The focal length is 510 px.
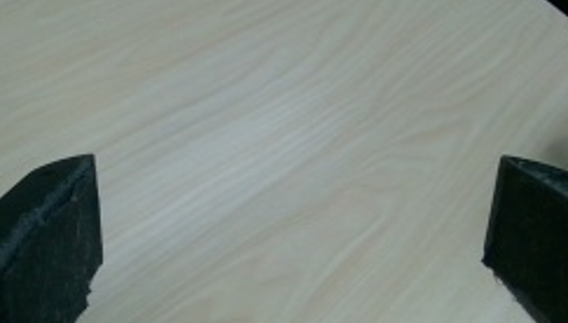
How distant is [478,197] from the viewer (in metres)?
0.37

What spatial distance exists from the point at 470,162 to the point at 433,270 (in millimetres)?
99

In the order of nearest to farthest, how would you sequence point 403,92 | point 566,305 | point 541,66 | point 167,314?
1. point 566,305
2. point 167,314
3. point 403,92
4. point 541,66

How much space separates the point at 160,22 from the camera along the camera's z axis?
0.37 m

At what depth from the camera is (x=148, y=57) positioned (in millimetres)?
352

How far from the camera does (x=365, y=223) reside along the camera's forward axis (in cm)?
33.3

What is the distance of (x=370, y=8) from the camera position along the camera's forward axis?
0.45 meters

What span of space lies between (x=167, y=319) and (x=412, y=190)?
186 mm

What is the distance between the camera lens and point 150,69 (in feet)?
1.14

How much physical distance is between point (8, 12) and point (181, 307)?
9.36 inches

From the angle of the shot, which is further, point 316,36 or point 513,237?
point 316,36

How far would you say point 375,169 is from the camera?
358 mm

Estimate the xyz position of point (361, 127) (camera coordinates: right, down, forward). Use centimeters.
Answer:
(5.6, -2.5, 37.5)

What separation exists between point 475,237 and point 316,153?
0.397 ft

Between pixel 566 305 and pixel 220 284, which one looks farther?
pixel 220 284

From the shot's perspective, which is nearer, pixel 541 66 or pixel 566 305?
pixel 566 305

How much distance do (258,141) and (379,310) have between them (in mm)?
130

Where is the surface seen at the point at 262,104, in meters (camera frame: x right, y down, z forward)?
(-0.015, -0.041, 0.359)

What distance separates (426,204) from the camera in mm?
354

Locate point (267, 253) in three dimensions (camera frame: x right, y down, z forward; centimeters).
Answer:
(-1.0, 5.5, 30.2)

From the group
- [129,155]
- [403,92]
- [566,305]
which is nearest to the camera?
[566,305]

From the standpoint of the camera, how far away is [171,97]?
0.34 meters

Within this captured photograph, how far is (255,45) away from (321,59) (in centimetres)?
5.3
